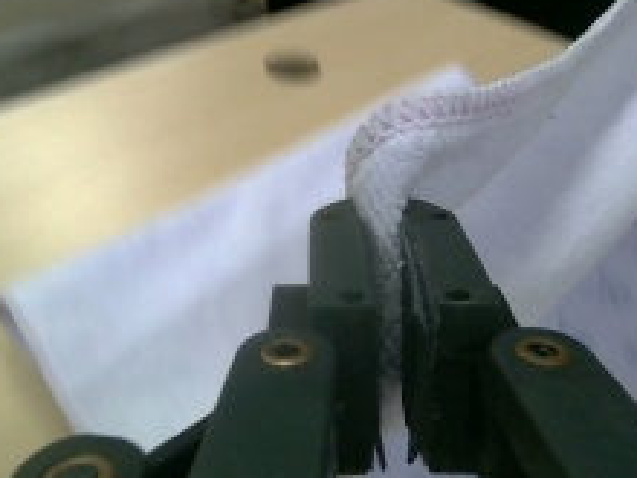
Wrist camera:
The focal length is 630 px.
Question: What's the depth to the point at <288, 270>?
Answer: Maybe 14.1 inches.

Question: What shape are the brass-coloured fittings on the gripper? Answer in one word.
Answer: Round

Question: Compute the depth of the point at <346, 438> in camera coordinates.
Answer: 3.2 inches, roughly.

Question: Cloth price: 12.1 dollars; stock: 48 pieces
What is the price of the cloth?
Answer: 12.1 dollars

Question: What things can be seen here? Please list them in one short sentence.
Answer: There is a dark gripper, a whitish cloth and a light tan table with a dark round spot.

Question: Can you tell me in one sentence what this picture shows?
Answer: A dark robotic gripper is pinching the stitched edge of a pale cloth above a light wooden-looking table.

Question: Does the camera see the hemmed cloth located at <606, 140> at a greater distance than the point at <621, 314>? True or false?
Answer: false

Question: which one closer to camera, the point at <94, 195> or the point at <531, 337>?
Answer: Closer: the point at <531, 337>

